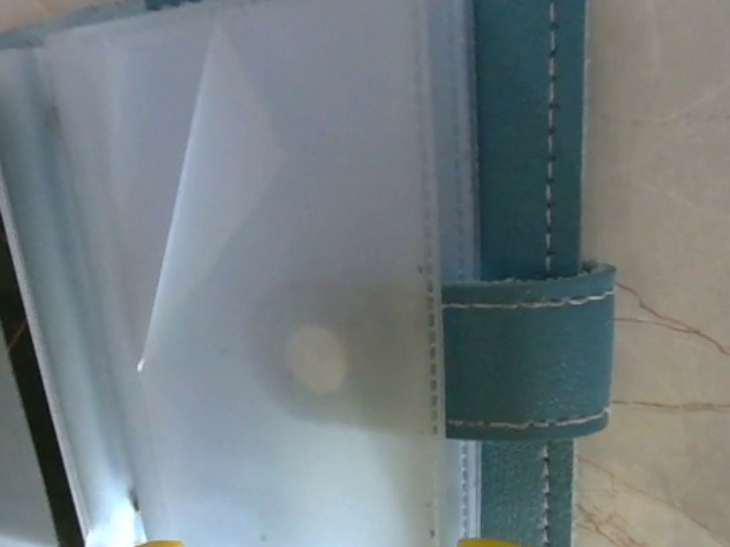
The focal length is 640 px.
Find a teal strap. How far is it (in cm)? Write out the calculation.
Location: (526, 348)
Edge pixels: (445, 353), (612, 353)
Apparent size = 612 − 445 = 167 px
True size ≈ 2.2 cm
Depth = focal length × true size ÷ apparent size = 640 × 2.2 ÷ 167 = 8.4 cm
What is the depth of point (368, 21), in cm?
7.5
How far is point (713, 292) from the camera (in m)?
0.08
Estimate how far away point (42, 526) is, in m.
0.12
